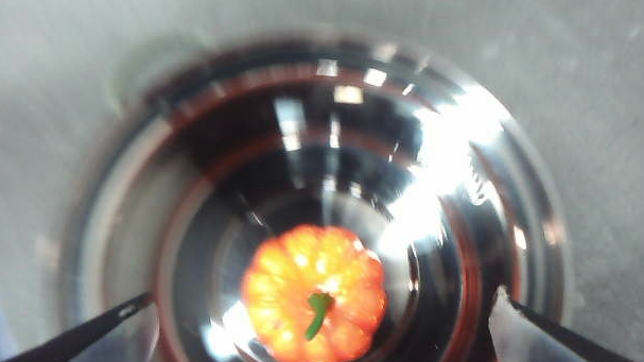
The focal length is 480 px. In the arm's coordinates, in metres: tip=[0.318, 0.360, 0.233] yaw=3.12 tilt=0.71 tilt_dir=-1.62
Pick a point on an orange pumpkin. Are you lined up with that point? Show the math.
Orange pumpkin: at (314, 295)
Spot straight below the gripper: (317, 337)
Offset right in the picture ≈ -0.002 m
Offset up in the picture ≈ 0.020 m
Picture right, in the arm's axes = (cos(yaw), sin(yaw)) = (cos(3.12), sin(3.12)) = (-1.000, 0.022)
Picture up, in the arm's axes = (-sin(yaw), cos(yaw)) = (-0.022, -1.000)
Move = offset right * picture right + offset up * picture up = -0.002 * (-1.000, 0.022) + 0.020 * (-0.022, -1.000) = (0.002, -0.020) m
Target = tip + move = (0.318, 0.360) + (0.002, -0.020) = (0.320, 0.340) m
Length of the move = sqrt(0.002^2 + (-0.020)^2) = 0.02010 m
Lined up (within 0.02 m)? 0.02010 >= 0.02, so no
